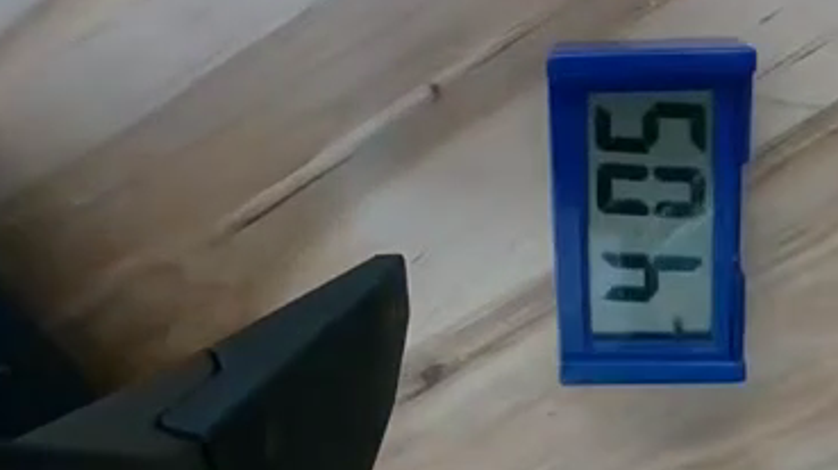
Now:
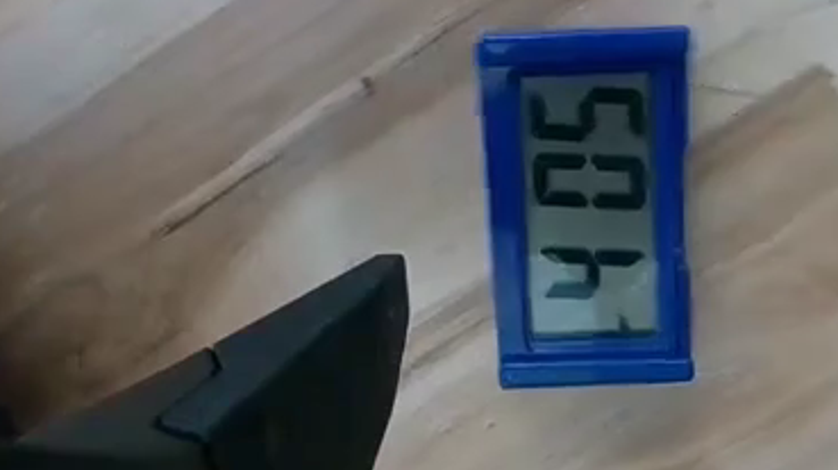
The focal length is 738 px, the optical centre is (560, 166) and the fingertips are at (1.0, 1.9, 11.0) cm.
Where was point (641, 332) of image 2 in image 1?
[696, 334]
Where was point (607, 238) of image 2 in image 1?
[667, 244]
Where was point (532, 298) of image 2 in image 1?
[592, 300]
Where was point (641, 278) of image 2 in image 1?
[698, 283]
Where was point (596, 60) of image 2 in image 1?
[662, 78]
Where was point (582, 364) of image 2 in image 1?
[639, 364]
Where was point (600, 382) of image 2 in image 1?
[655, 381]
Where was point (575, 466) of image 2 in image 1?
[627, 454]
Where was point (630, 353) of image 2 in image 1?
[685, 353]
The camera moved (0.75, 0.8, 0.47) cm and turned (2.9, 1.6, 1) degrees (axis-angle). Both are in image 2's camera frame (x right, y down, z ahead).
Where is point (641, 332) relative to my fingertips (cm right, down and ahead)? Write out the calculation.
Match in image 1: (696, 334)
Lens distortion: small
Corrected for the turn = (696, 334) rotated by (-2.9, -1.6, -1) degrees = (680, 371)
Shift in x = 680 - 641 = 39 px
Pixels from centre = 680 - 560 = 120 px
Depth = (focal length * move right - pixels from centre * move ahead) / shift = (738 * 0.75 - 120 * 0.47) / 39 = (553.5 - 56.4) / 39 = 497.1 / 39 = 12.7 cm
Right of the camera = (x - centre x) * depth / focal length = (641 - 560) * 12.7 / 738 = 1.4 cm
Down from the camera = (y - centre y) * depth / focal length = (332 - 166) * 12.7 / 738 = 2.9 cm
From the fingertips = (right, down, depth) - fingertips = (1.4, 2.9, 12.7) - (1.0, 1.9, 11.0) = (0.4, 1.0, 1.7) cm
Would closing now pinch that exact spot? maybe
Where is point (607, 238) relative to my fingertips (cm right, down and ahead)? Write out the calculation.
Match in image 1: (667, 244)
Lens distortion: small
Corrected for the turn = (667, 244) rotated by (-2.9, -1.6, -1) degrees = (648, 280)
Shift in y = 280 - 238 = 42 px
Pixels from centre = 280 - 166 = 114 px
Depth = (focal length * move down - pixels from centre * move ahead) / shift = (738 * 0.8 - 114 * 0.47) / 42 = (590.4 - 53.58) / 42 = 536.82 / 42 = 12.8 cm
Right of the camera = (x - centre x) * depth / focal length = (607 - 560) * 12.8 / 738 = 0.8 cm
Down from the camera = (y - centre y) * depth / focal length = (238 - 166) * 12.8 / 738 = 1.2 cm
From the fingertips = (right, down, depth) - fingertips = (0.8, 1.2, 12.8) - (1.0, 1.9, 11.0) = (-0.2, -0.7, 1.8) cm
Would closing now pinch that exact spot? no
